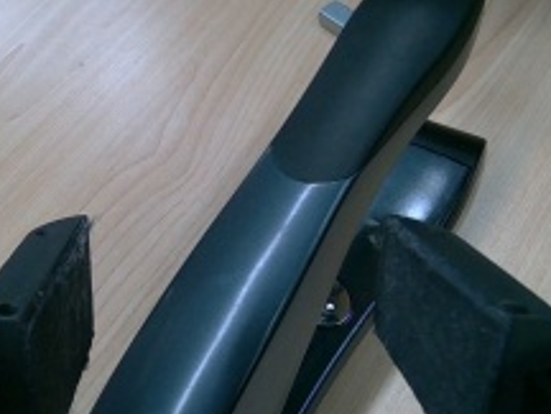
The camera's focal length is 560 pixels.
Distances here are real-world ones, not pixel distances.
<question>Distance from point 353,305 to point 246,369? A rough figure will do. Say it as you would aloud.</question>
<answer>eight centimetres</answer>
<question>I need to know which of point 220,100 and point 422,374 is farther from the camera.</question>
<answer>point 220,100</answer>
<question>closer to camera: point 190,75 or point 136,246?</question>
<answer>point 136,246</answer>
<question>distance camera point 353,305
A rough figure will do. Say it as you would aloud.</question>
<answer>twenty-two centimetres</answer>
